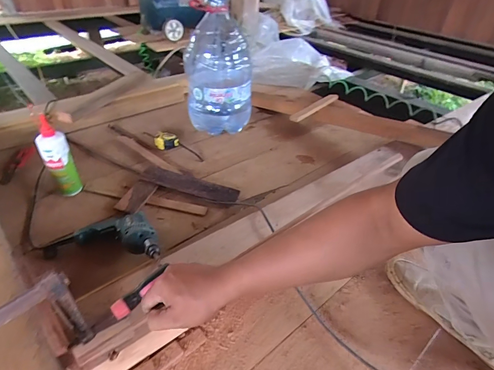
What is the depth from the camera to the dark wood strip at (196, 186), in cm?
96.1
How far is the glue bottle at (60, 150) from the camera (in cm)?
86.2
